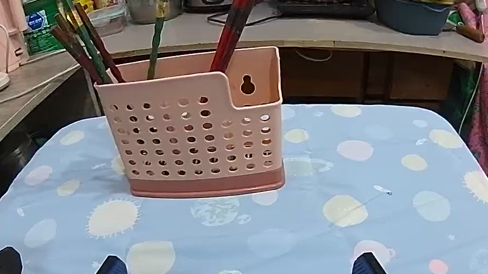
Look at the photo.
The pink perforated utensil holder at [193, 132] — how wide is it in reality? Report lengths in inches. -> 7.0
Where along the depth axis is the pink perforated utensil holder at [193, 132], counting from the camera? Report lengths in inches. -> 13.1
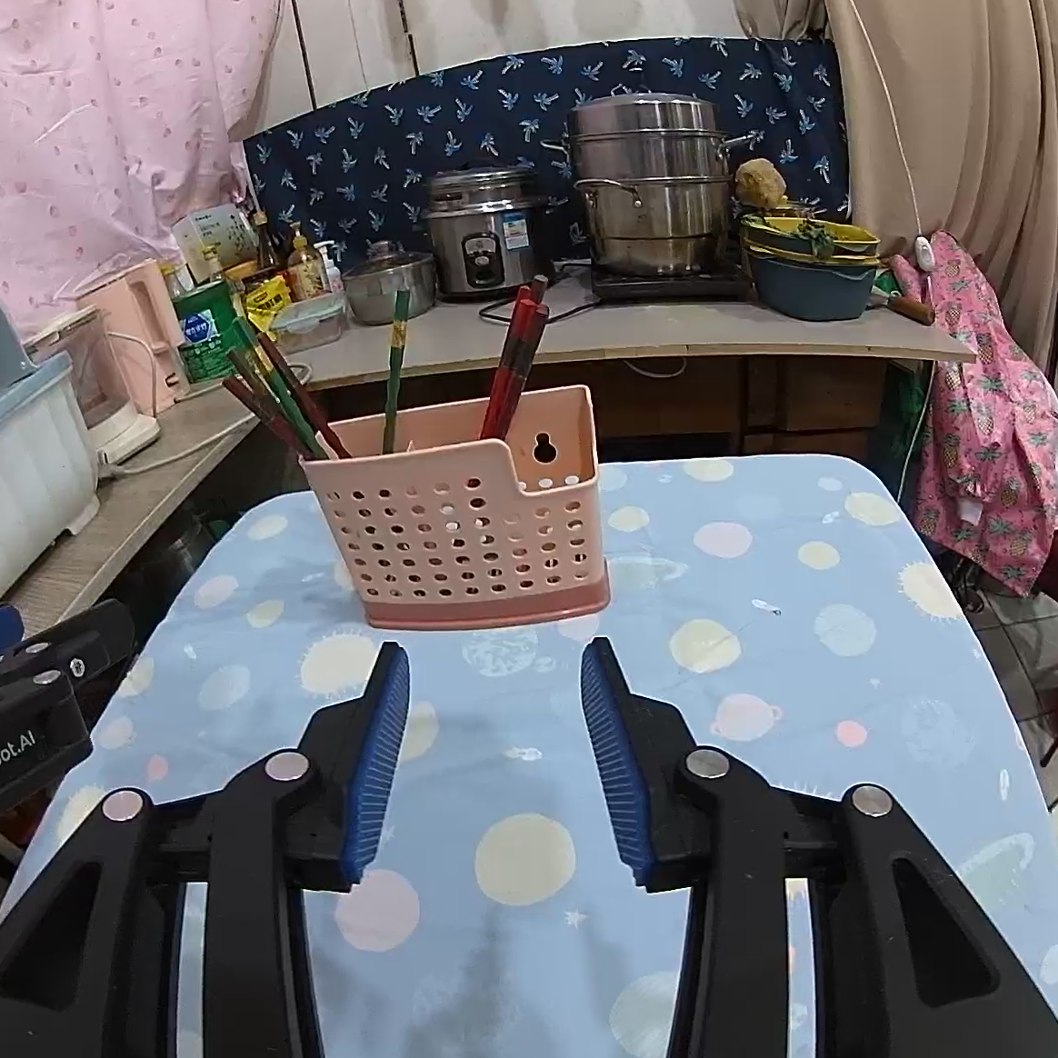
Where along the depth axis is the pink perforated utensil holder at [457, 530], counting from the camera? Report lengths in inches. -> 14.0
